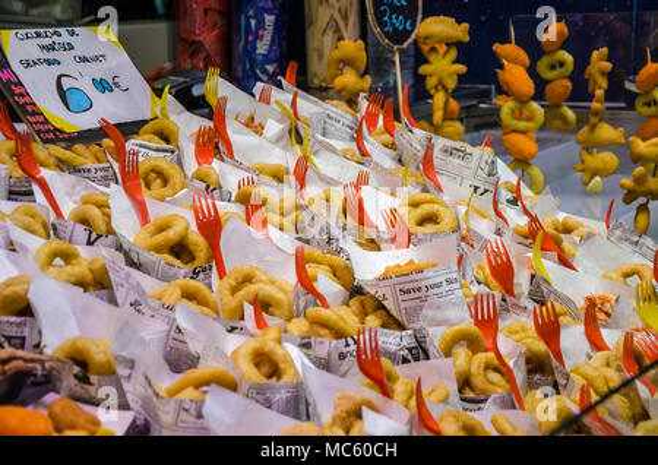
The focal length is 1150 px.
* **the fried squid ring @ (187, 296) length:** 0.065m
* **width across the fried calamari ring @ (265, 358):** 0.060m
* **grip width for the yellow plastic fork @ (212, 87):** 0.023m
